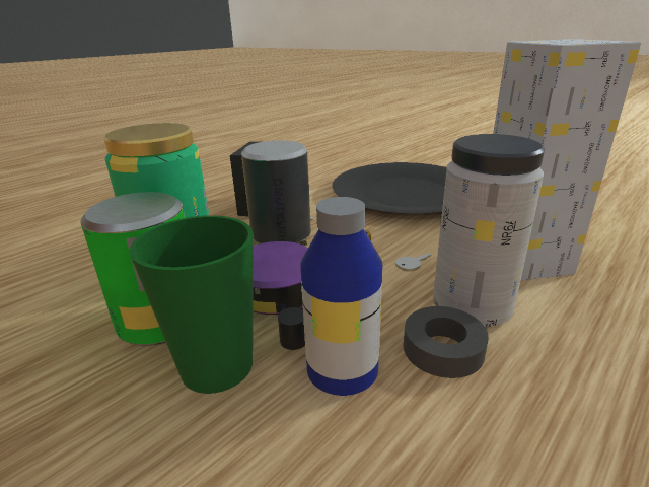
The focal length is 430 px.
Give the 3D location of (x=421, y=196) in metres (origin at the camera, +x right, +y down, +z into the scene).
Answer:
(0.142, -0.069, 0.621)

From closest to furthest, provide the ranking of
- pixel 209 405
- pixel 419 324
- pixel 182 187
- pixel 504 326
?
pixel 209 405, pixel 419 324, pixel 504 326, pixel 182 187

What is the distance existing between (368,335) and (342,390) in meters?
0.047

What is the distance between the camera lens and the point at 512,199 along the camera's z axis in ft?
0.986

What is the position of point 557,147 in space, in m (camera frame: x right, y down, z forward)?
(0.198, -0.082, 0.362)

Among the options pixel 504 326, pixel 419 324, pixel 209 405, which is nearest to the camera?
pixel 209 405

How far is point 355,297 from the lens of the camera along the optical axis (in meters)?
0.262

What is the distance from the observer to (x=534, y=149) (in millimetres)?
299

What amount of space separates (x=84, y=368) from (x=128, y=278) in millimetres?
82

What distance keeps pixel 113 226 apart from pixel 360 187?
16.47 inches

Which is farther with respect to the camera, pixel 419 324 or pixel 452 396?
pixel 419 324

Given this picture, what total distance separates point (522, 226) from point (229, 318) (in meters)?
0.220

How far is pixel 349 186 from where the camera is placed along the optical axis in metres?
0.648

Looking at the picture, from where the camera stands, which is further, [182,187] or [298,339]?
[182,187]

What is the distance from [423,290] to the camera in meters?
0.412

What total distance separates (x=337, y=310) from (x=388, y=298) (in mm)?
146

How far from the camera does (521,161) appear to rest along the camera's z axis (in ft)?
0.955

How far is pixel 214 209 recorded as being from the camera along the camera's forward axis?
60.9 cm

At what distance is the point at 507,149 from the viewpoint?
300 mm

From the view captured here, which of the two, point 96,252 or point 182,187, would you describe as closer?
point 96,252

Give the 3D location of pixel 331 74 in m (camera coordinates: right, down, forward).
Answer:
(0.034, -0.858, 2.162)

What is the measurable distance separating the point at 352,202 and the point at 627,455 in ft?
0.729

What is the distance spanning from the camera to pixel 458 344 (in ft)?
1.031
